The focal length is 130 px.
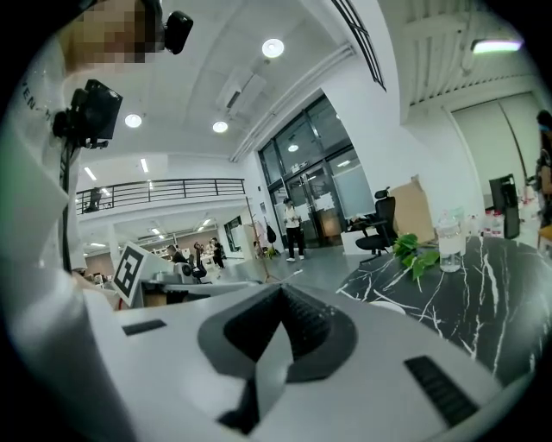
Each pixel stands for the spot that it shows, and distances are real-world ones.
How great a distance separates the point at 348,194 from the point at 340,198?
242mm

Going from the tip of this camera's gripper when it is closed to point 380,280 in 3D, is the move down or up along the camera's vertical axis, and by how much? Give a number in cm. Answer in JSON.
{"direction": "down", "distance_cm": 18.0}

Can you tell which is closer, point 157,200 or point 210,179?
point 157,200

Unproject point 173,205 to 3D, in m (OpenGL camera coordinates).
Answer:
(-3.736, 0.501, -3.894)

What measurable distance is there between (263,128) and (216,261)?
563.0cm

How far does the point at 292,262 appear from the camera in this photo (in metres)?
3.469

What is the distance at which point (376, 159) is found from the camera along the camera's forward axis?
231.8 centimetres

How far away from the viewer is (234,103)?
3139 millimetres

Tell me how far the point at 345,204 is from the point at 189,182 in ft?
17.701

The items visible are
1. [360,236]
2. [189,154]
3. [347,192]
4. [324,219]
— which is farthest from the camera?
[189,154]

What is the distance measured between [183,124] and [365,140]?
5.621 metres

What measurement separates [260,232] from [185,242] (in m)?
4.110

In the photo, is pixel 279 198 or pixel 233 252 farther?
pixel 233 252

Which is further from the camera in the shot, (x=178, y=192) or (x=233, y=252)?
(x=233, y=252)

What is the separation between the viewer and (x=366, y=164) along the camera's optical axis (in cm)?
251.8

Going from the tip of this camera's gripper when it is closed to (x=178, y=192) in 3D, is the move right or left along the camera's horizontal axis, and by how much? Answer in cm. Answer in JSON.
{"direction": "left", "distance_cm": 368.0}

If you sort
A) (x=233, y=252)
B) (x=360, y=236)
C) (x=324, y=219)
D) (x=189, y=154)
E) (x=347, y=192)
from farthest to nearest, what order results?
(x=233, y=252)
(x=189, y=154)
(x=324, y=219)
(x=347, y=192)
(x=360, y=236)

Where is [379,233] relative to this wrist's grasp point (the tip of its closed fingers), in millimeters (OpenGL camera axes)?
(1673, -170, -1734)

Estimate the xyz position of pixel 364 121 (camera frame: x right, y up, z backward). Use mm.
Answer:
(1982, 2294, -2281)

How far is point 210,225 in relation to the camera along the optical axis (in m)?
6.236

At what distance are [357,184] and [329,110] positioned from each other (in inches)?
95.32

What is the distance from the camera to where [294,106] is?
3379 millimetres

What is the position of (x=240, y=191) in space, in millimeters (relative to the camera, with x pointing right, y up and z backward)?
(-1701, 1262, -5523)

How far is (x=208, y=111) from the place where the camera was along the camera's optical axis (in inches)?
130.09

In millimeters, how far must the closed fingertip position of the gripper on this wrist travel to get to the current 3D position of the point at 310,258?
3457

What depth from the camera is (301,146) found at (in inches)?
157.35

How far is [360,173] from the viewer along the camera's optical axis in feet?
9.376
